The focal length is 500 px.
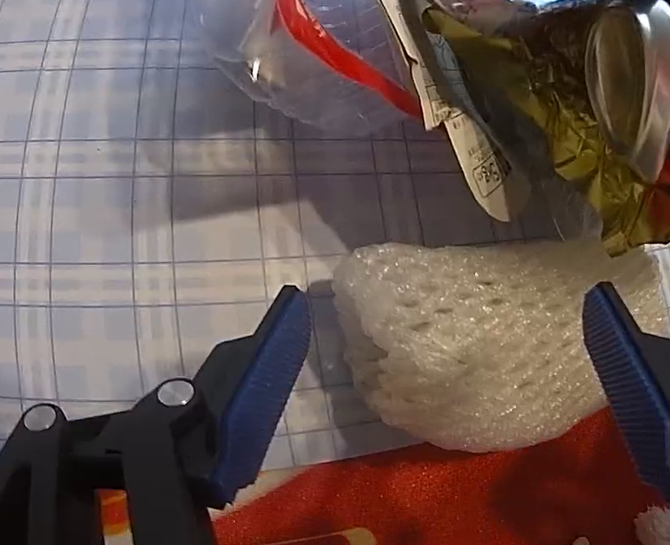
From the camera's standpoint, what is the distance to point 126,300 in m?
0.194

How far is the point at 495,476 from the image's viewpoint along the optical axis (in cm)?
19.6

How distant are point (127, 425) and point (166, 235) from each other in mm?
128

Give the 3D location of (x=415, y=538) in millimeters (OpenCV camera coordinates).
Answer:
(26, 110, 184)

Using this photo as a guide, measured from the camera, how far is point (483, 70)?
0.157 m

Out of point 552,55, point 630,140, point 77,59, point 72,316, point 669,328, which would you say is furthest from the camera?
point 669,328

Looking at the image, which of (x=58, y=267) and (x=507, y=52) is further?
(x=58, y=267)

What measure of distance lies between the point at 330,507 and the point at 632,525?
0.481 ft

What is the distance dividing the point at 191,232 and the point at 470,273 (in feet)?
0.376

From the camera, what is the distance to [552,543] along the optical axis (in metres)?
0.190

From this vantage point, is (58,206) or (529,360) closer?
(529,360)

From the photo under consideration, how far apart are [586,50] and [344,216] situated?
0.126 metres

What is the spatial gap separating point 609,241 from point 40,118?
0.803 ft

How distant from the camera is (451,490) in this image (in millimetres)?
192

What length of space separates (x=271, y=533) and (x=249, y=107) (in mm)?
182

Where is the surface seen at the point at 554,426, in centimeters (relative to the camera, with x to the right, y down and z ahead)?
(7.5, 5.8, 16.3)

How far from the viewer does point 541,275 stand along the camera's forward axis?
0.167 metres

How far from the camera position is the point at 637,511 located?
198mm

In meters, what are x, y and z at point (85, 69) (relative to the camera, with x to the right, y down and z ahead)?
(-0.125, -0.087, 0.207)

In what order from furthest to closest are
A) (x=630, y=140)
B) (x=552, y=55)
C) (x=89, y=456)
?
1. (x=552, y=55)
2. (x=630, y=140)
3. (x=89, y=456)

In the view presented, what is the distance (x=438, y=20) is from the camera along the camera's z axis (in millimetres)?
149

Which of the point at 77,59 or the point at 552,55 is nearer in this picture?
the point at 552,55

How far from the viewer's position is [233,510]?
0.581ft
